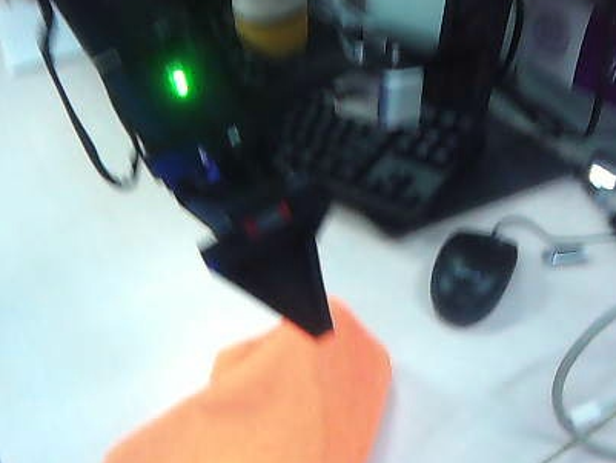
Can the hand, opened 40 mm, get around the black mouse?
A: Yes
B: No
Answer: B
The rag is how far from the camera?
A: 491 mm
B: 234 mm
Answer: A
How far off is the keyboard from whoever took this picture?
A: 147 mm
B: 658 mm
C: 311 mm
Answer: B
